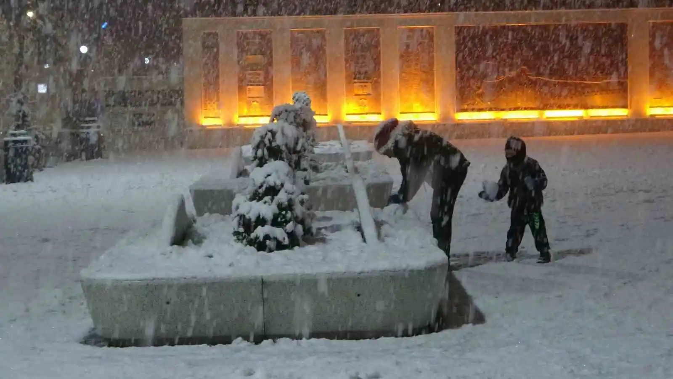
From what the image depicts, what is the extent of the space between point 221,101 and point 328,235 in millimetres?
19725

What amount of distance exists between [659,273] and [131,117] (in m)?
23.7

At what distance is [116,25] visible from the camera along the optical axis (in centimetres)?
3866

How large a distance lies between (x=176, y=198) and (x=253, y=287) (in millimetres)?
1775

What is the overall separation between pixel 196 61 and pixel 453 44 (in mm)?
8035

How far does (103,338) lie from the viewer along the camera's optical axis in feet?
19.1

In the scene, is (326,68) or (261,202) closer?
(261,202)

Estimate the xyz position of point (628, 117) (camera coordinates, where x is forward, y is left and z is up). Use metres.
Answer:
(26.47, -9.22, 2.26)

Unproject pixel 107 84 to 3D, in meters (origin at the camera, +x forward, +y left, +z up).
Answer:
(34.97, 9.57, 4.39)

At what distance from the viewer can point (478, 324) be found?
241 inches

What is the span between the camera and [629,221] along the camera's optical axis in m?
10.4

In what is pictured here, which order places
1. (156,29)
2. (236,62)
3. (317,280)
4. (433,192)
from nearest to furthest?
1. (317,280)
2. (433,192)
3. (236,62)
4. (156,29)

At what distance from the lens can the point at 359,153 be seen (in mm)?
15703

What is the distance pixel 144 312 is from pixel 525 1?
22692 mm

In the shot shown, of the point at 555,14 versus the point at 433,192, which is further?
the point at 555,14

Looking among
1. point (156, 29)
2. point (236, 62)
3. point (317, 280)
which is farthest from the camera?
point (156, 29)

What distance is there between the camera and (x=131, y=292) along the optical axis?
18.2 feet

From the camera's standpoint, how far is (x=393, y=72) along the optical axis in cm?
2622

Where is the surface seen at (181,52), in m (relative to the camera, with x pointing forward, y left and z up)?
(28.41, 5.24, 4.64)

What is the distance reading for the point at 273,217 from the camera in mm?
6316

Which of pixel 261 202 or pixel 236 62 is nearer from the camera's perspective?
pixel 261 202

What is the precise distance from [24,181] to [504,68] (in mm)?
15232

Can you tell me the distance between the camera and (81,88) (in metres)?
29.7
